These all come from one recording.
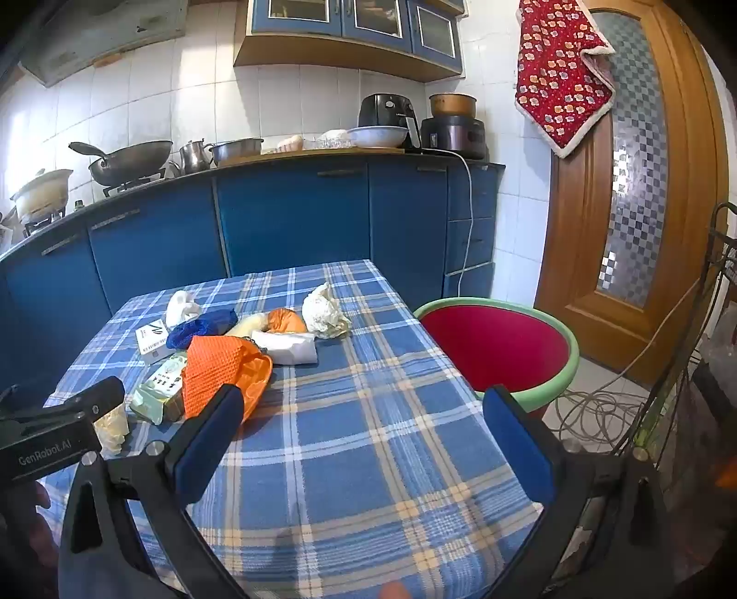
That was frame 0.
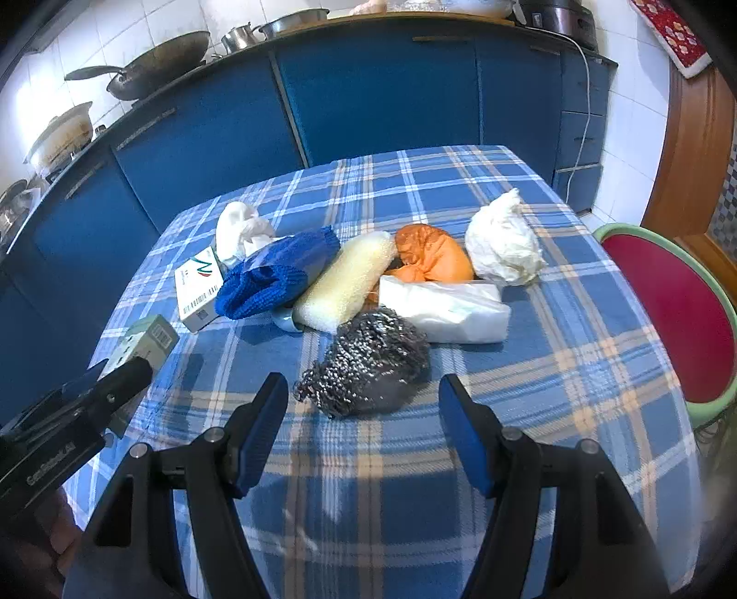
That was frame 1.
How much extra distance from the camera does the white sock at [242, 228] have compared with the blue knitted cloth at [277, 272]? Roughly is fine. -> 2 in.
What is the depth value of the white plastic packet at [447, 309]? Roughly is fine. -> 6 in.
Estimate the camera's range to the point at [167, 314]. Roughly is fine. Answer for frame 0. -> 13 in.
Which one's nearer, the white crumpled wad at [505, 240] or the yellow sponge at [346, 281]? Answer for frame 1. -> The white crumpled wad.
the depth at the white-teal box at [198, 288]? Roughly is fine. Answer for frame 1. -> 8 in.
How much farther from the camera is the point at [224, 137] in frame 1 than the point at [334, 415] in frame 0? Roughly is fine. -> 9 in.
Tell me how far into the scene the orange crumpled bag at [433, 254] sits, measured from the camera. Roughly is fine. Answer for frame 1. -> 7 in.
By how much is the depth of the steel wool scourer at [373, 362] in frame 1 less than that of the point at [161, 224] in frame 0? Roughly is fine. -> 17 in.
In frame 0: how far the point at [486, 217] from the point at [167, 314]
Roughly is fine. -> 52 in.
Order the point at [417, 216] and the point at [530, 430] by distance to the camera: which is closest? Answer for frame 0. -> The point at [530, 430].
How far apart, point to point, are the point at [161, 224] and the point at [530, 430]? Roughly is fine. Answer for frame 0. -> 31 in.
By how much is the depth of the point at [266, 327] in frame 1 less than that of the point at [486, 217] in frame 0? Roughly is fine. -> 41 in.
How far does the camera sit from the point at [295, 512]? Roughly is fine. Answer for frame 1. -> 4 in.
